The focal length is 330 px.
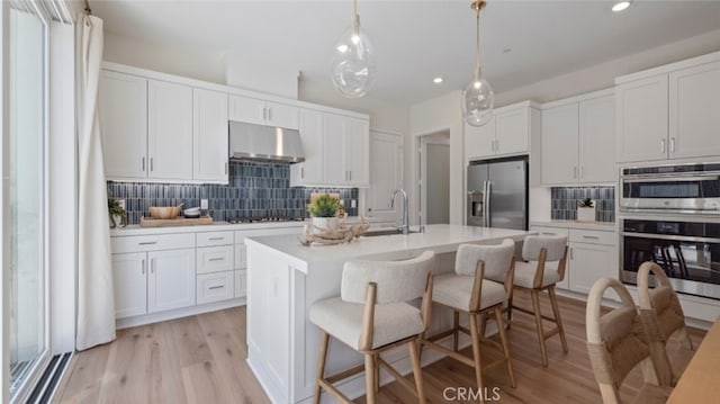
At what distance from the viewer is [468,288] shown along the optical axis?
1915mm

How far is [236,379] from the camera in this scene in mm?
2055

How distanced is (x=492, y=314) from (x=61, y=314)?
3.20 meters

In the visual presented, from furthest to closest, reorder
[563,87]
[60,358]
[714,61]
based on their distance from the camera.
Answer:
[563,87], [714,61], [60,358]

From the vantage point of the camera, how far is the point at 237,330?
9.35 feet

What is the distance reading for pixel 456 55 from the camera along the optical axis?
3.69 metres

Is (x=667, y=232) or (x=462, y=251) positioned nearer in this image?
(x=462, y=251)

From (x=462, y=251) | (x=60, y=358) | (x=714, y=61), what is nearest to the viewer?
(x=462, y=251)

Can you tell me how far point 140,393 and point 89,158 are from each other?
1736mm

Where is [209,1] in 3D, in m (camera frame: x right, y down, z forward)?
(-1.23, -1.64, 2.67)

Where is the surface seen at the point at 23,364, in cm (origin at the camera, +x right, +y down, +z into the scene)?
(-201, 97, 195)

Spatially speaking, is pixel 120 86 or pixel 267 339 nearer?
pixel 267 339

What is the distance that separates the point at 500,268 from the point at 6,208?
229cm

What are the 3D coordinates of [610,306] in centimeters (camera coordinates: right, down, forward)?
(265, 111, 345)

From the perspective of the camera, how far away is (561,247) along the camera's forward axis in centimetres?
226

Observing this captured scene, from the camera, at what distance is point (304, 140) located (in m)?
4.19

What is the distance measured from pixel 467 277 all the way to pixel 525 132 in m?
2.82

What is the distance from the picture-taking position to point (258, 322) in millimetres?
2119

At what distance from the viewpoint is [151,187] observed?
3498mm

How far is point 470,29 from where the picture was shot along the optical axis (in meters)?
3.10

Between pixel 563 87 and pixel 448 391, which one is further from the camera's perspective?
pixel 563 87

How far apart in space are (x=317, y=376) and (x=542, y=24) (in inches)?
135

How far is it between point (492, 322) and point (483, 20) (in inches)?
105
